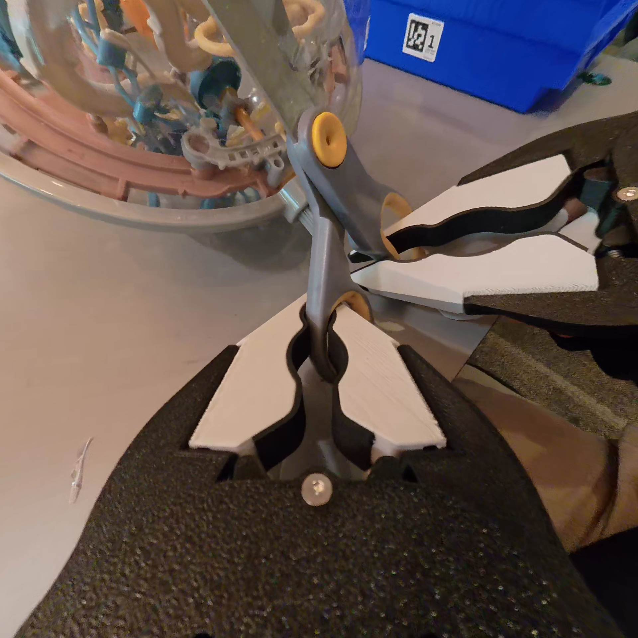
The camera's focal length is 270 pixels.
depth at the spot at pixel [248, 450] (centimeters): 6.3
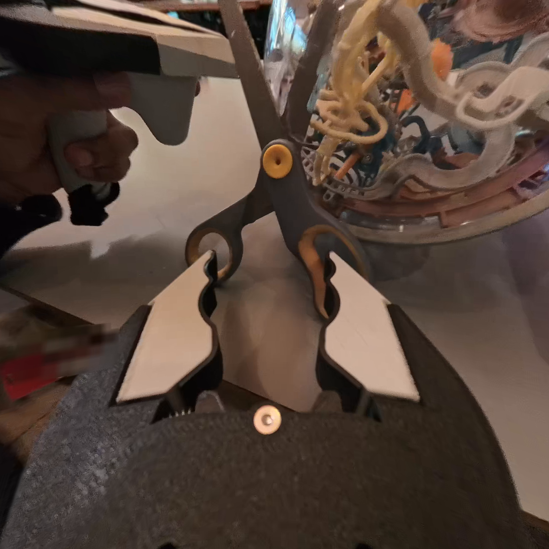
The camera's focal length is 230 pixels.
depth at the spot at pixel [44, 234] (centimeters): 22.4
